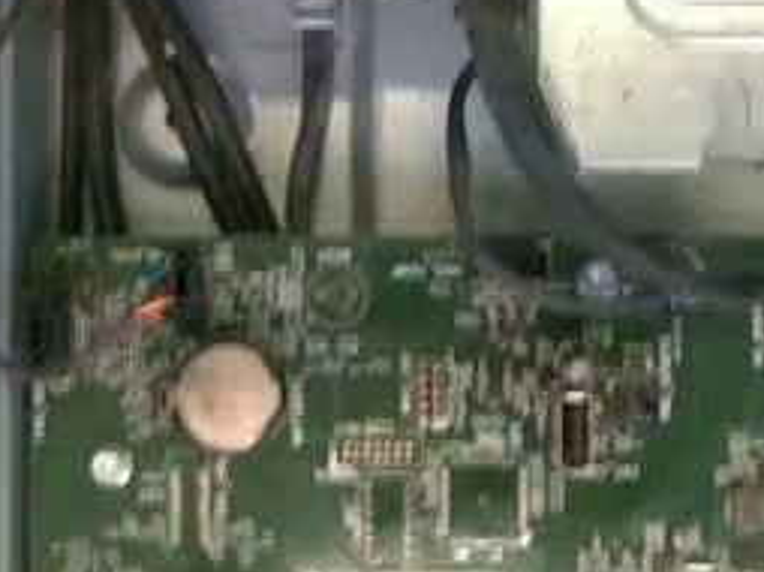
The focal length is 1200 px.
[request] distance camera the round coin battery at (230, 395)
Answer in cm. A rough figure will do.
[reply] Its depth is about 22 cm.
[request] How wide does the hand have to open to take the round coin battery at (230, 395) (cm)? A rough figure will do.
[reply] Approximately 2 cm.
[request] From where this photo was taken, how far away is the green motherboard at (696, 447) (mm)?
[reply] I'd say 229 mm.
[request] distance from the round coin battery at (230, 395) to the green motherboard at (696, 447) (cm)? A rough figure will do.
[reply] Somewhere around 9 cm.
